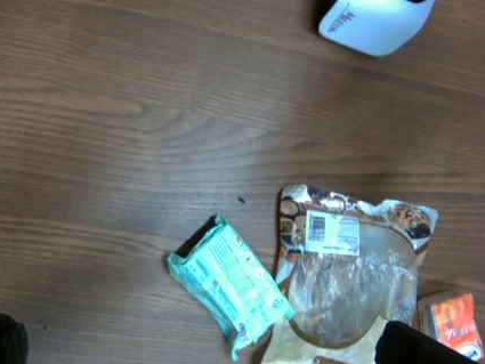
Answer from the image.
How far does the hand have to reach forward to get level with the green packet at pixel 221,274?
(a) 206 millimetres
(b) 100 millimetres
(a)

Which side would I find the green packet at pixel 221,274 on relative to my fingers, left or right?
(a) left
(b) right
(b)

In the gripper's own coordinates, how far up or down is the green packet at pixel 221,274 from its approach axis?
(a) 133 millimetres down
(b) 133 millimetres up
(a)

